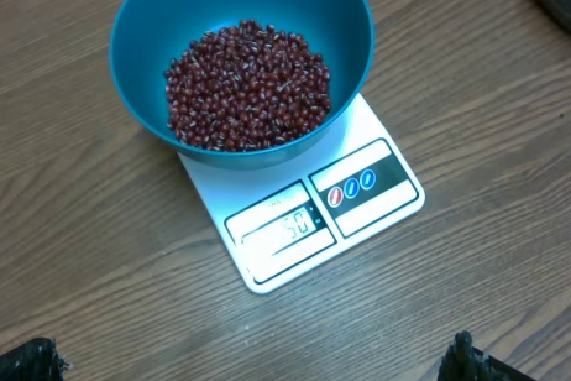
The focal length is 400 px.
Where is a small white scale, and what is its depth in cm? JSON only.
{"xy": [294, 210], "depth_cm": 30.4}
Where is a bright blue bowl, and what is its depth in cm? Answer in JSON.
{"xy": [162, 21], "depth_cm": 29.4}
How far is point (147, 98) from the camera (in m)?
0.28
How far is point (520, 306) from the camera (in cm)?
29.0
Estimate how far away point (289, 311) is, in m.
0.30
